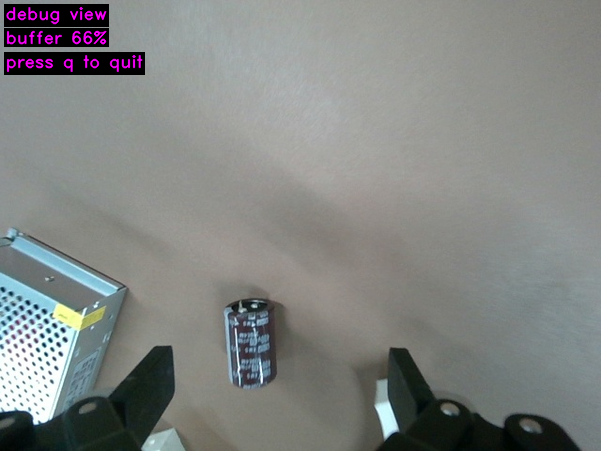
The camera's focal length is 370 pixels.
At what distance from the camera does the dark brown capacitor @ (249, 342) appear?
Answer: around 0.214 m
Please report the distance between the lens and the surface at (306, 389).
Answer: around 0.240 m
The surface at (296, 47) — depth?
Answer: around 0.206 m
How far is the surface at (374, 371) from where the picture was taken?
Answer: around 0.230 m
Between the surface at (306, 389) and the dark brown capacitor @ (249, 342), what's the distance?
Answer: around 0.058 m
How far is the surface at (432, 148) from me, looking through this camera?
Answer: around 0.202 m
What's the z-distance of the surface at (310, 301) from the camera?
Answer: around 0.229 m
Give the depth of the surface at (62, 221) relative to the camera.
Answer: around 0.250 m
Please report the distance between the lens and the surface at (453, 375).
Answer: around 0.222 m
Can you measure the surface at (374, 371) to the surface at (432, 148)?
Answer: around 0.141 m
